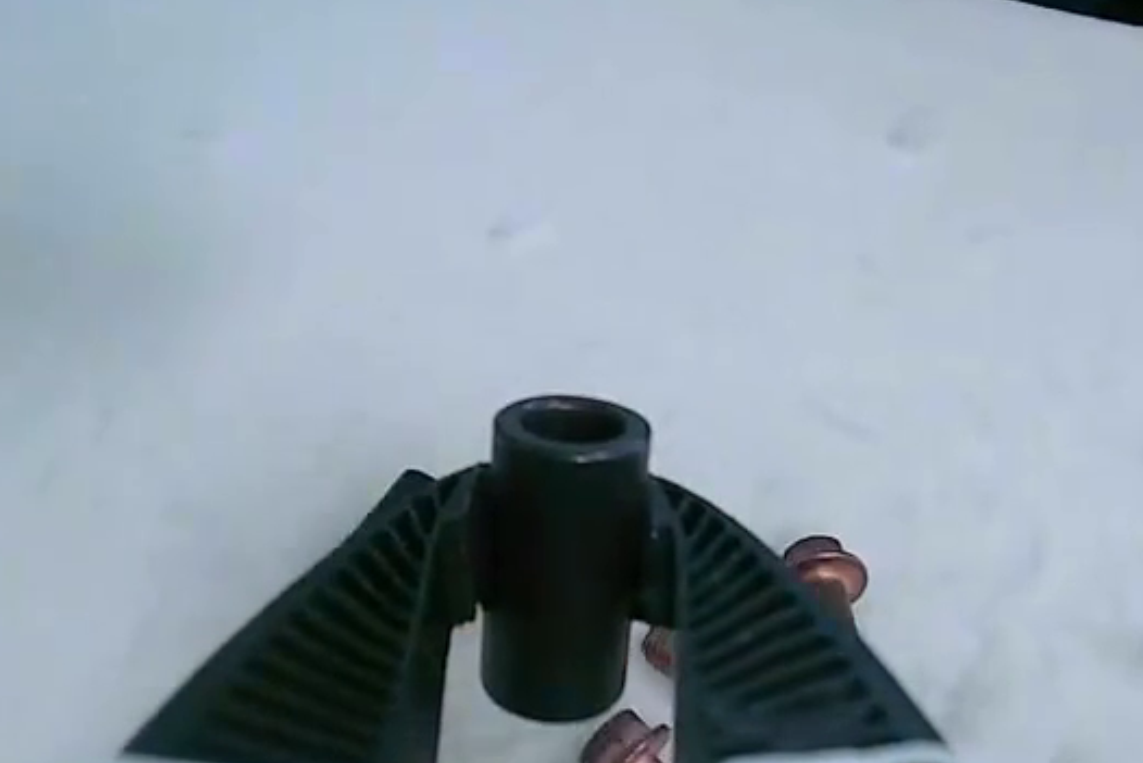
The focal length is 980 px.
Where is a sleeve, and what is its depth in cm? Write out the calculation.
Location: (566, 546)
Edge pixels: (526, 715), (591, 398)
Size in pixels = sqrt((591 - 526)^2 + (715 - 398)^2) = 324 px
Real size: about 4.1 cm
Depth = focal length * real size / size in pixels = 980 * 4.1 / 324 = 12.4 cm
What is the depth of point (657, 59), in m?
0.39
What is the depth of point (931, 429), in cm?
26.4
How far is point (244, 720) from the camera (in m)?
0.08
